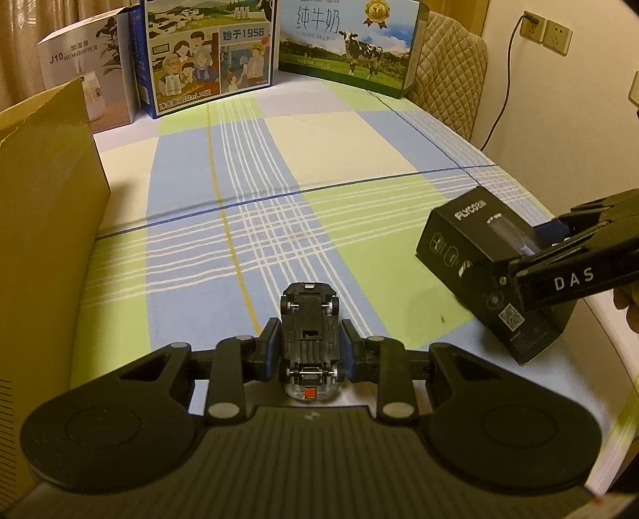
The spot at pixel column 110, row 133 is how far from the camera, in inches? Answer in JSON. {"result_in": 13.5}
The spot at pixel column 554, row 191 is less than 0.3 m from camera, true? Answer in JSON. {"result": false}
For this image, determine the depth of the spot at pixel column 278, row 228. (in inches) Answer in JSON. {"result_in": 9.5}
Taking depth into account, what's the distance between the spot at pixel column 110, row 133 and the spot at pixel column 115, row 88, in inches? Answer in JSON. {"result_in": 2.8}
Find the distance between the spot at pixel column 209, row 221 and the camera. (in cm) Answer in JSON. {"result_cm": 24.1}
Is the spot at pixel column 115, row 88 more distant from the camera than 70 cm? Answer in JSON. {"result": false}
